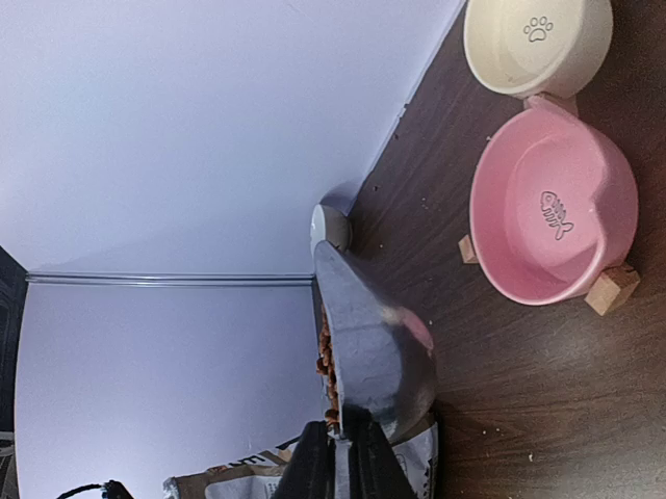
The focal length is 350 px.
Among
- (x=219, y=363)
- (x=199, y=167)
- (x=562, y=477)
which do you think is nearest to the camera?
(x=562, y=477)

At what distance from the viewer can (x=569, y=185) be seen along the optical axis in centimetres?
19.8

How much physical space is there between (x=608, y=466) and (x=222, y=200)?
726 mm

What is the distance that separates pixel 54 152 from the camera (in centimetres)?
47.9

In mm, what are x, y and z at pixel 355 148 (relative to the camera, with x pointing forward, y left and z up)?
(602, -29, 174)

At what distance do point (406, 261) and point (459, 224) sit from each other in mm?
130

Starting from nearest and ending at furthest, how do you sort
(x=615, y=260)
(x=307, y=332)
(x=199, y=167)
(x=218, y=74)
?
(x=615, y=260) → (x=218, y=74) → (x=199, y=167) → (x=307, y=332)

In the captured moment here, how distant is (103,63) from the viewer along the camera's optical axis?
0.365m

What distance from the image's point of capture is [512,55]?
230mm

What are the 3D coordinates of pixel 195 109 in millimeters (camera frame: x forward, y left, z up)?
(477, 217, 208)

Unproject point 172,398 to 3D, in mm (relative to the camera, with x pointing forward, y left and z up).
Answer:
(822, 449, -409)

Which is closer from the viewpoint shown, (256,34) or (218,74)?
(256,34)

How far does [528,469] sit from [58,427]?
107.3cm

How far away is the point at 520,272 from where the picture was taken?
23.0 cm

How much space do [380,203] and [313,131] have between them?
161 millimetres

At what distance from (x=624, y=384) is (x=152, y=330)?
40.61 inches

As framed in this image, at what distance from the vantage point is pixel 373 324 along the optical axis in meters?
0.099

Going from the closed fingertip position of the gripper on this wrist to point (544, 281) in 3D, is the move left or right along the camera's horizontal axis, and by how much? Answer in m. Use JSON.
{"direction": "right", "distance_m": 0.140}

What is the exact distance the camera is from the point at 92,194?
60.4 cm

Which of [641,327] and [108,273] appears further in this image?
[108,273]

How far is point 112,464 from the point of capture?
0.681 metres

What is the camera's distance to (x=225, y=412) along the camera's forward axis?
0.849 m

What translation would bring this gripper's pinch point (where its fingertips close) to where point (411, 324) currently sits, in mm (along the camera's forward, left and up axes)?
(11, -20, 31)

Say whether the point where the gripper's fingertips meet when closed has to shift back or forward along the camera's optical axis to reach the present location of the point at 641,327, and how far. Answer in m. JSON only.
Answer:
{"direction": "forward", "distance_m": 0.069}

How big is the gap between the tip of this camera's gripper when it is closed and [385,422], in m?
0.013

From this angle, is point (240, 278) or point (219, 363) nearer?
point (219, 363)

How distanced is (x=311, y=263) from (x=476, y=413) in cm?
73.6
